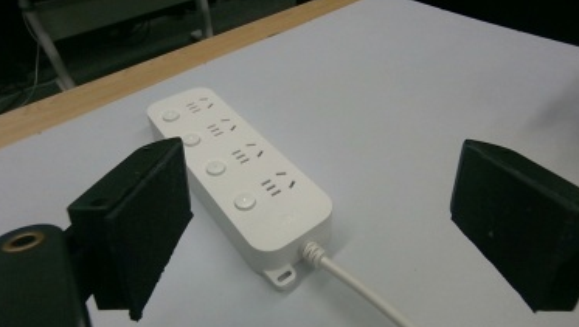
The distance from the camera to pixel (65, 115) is 39.6 centimetres.
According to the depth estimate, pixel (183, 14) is 231.4 centimetres from the camera.
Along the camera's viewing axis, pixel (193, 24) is 229.1 centimetres out.
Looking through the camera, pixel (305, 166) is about 30.7 centimetres away.
